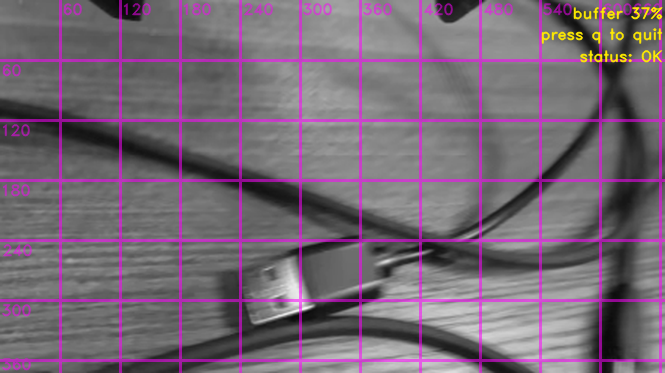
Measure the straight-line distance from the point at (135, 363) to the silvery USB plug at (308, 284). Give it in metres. 0.037 meters
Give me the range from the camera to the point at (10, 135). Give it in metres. 0.095 meters
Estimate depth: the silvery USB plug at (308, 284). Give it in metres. 0.101 meters
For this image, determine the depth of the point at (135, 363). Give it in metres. 0.088 meters
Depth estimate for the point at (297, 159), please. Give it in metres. 0.119 meters
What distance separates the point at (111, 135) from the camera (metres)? 0.103 meters
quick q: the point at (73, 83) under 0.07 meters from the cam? nope
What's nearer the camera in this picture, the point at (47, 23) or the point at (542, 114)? the point at (47, 23)
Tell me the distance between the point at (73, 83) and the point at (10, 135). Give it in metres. 0.018 meters
